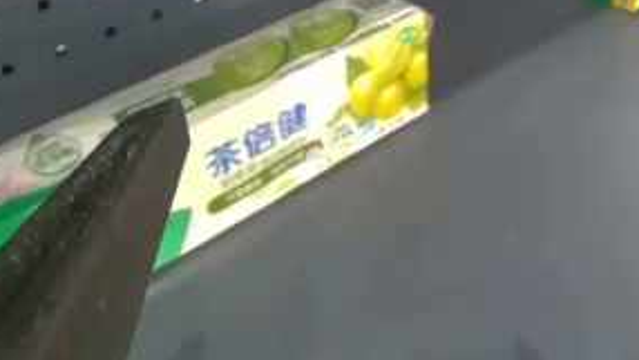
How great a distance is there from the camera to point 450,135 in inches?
12.23

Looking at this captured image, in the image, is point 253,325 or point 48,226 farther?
point 253,325

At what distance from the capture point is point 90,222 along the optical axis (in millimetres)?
101

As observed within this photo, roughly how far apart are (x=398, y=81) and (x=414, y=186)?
45 mm

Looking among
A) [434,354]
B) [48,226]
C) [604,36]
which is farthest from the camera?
[604,36]

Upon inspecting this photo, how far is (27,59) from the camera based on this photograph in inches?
14.21

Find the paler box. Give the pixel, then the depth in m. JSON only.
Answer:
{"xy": [271, 144], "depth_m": 0.276}

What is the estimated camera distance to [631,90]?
32.3cm

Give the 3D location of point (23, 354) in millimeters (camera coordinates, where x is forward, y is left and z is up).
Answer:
(82, 31, -18)

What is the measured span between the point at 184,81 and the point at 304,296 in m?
0.086

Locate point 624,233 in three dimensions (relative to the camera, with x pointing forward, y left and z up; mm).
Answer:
(263, -115, -20)

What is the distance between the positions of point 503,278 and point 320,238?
69 millimetres

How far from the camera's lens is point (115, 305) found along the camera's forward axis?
102 mm

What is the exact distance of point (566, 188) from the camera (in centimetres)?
28.2

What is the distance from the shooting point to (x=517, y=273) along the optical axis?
25.6 centimetres

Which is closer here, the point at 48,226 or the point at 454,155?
the point at 48,226

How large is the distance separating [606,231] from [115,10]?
0.256 metres

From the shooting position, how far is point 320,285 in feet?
0.854
